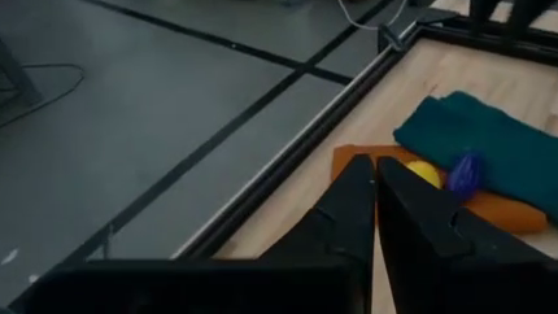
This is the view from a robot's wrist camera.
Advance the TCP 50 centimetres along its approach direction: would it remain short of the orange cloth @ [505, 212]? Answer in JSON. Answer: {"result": false}
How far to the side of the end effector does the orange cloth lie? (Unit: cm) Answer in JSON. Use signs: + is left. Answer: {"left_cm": -17}
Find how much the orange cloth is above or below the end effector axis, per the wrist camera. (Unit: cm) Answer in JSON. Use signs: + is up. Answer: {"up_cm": -20}
